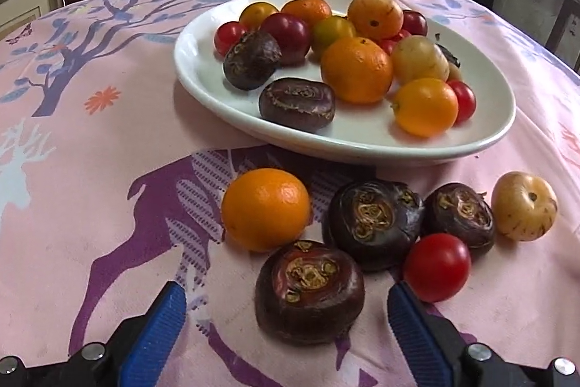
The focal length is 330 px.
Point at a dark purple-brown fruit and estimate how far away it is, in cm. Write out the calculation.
Position in the image: (309, 288)
Endpoints: (259, 274), (358, 314)
Size in the image = sqrt((358 - 259)^2 + (314 - 274)^2) = 107 px
Real size ≈ 4.0 cm
Distance = focal length * real size / size in the image = 330 * 4.0 / 107 = 12.3 cm
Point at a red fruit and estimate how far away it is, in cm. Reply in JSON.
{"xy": [438, 264], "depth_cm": 11.5}
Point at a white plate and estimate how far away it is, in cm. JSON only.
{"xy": [362, 133], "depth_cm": 18.5}
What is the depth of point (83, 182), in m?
0.166
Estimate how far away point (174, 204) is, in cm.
16.1
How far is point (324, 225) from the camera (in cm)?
14.9
